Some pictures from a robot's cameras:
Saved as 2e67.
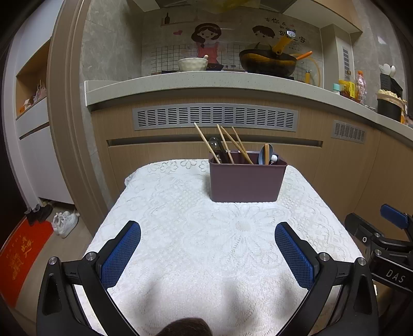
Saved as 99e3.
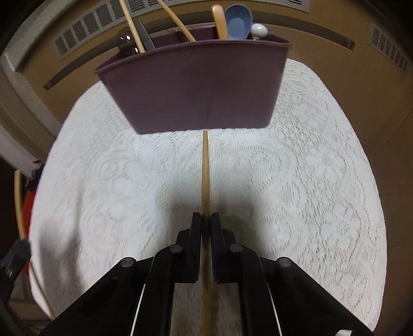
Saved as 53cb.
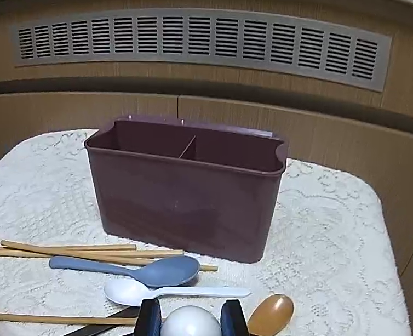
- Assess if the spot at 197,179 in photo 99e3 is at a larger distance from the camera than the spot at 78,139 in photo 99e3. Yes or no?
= no
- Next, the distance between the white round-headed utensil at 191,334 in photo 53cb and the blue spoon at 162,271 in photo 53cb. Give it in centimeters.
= 21.1
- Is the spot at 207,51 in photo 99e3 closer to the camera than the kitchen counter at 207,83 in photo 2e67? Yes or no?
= yes
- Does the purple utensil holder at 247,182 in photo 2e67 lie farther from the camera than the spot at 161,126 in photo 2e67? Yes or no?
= no
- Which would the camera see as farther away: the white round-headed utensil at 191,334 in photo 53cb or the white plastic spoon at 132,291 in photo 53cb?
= white plastic spoon
